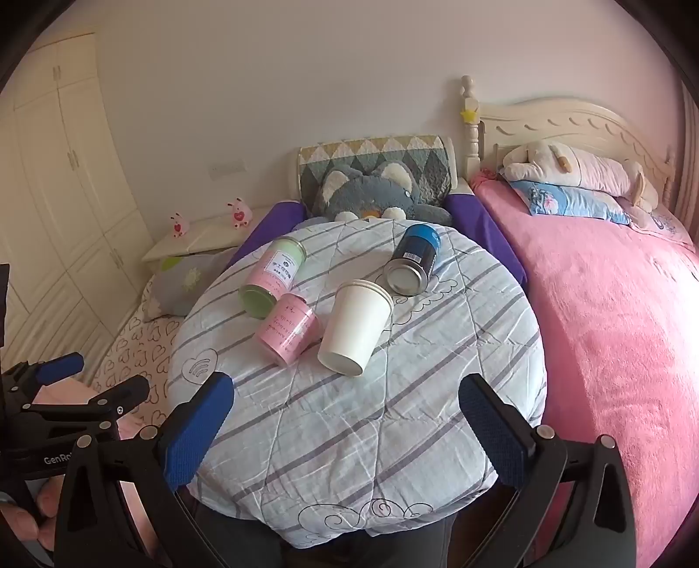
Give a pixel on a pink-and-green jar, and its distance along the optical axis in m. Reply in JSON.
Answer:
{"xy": [271, 279], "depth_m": 0.369}

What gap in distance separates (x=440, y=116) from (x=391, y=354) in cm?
121.2

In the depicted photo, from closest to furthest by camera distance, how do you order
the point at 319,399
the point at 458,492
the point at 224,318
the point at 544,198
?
1. the point at 458,492
2. the point at 319,399
3. the point at 224,318
4. the point at 544,198

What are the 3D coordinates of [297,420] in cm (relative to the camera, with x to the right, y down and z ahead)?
(-5.0, 12.8, 26.3)

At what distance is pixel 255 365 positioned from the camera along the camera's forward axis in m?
0.326

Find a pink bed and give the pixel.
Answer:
(612,328)

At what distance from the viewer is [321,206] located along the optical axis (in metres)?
1.079

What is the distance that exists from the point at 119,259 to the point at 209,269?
108.3 cm

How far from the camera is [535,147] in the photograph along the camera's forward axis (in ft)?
2.693

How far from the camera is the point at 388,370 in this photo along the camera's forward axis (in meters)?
0.293

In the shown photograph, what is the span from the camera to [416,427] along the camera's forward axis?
0.235 meters

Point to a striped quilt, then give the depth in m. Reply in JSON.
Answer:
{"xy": [371, 437], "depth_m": 0.237}

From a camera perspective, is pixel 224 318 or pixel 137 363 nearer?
pixel 224 318

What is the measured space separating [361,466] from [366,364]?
0.109 meters

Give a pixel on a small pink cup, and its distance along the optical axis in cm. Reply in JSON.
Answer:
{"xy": [288, 334], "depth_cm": 29.6}

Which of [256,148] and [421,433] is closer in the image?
[421,433]

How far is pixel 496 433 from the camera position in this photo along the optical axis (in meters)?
0.074

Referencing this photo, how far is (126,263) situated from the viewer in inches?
59.12

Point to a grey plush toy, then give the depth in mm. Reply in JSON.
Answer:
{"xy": [371, 192], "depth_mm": 973}

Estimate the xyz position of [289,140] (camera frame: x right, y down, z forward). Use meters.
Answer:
(-0.280, -0.815, 1.186)

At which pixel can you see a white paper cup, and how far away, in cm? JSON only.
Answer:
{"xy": [356, 326], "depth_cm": 28.5}

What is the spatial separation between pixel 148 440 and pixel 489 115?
1.410 m

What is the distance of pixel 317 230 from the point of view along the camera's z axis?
581mm
